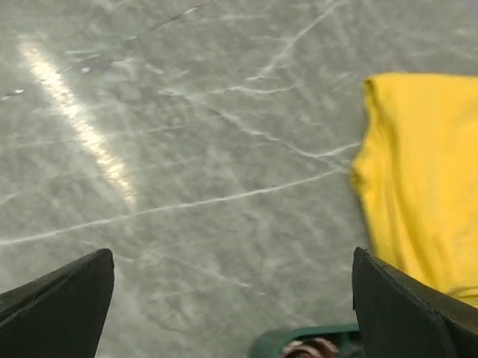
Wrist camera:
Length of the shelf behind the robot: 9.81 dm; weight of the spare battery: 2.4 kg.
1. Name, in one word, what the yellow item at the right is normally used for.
Cleaning
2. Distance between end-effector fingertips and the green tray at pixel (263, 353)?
186 mm
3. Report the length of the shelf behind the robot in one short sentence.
The shelf behind the robot is 9.81 dm long.
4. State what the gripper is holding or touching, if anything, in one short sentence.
The gripper isn't holding anything.
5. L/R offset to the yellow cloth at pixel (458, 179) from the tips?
right by 228 mm
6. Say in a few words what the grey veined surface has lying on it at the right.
A yellow cloth
